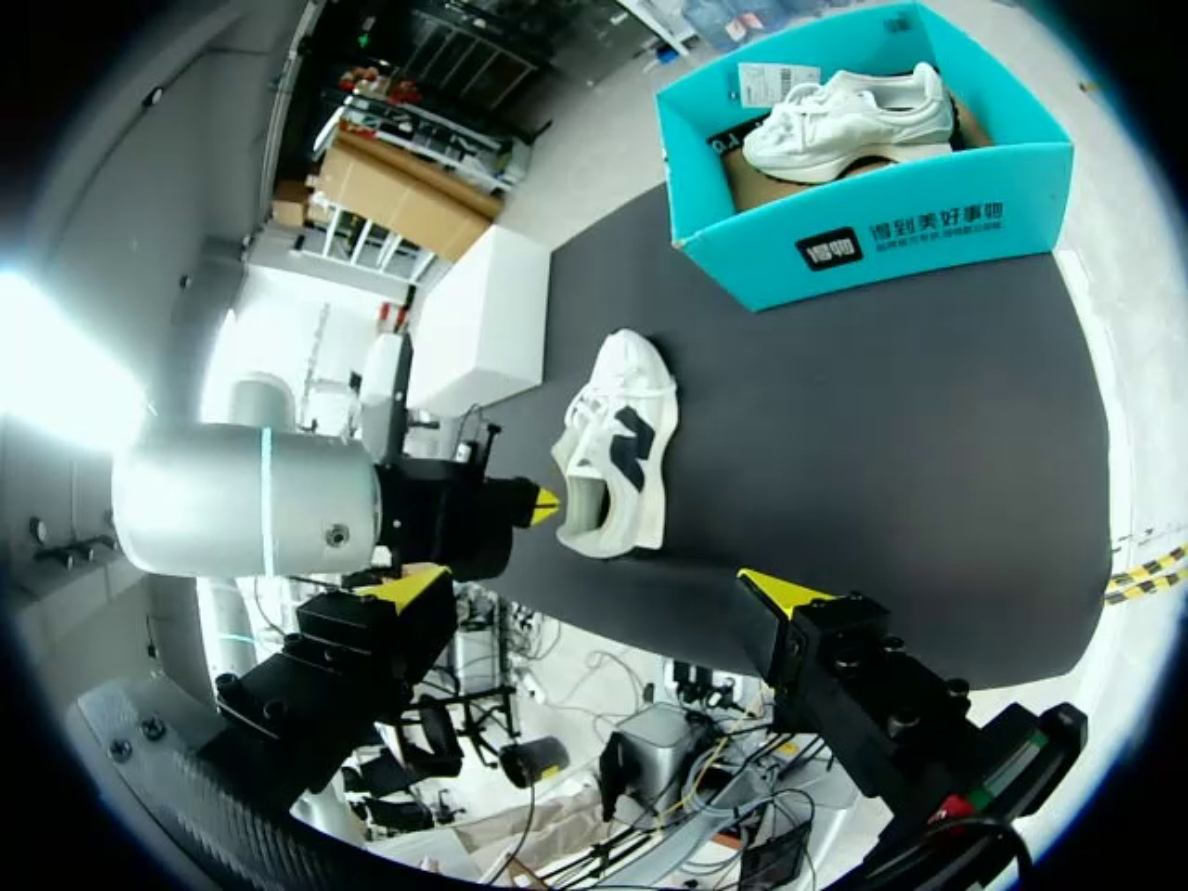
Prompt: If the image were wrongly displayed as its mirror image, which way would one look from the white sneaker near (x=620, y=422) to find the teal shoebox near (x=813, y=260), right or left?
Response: left

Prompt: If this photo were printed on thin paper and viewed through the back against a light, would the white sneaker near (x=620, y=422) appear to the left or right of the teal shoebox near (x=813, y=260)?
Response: right

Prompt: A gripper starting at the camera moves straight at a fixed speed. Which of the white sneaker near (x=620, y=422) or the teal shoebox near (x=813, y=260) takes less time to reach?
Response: the teal shoebox

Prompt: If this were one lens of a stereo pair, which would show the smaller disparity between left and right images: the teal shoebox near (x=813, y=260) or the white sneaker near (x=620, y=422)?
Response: the white sneaker

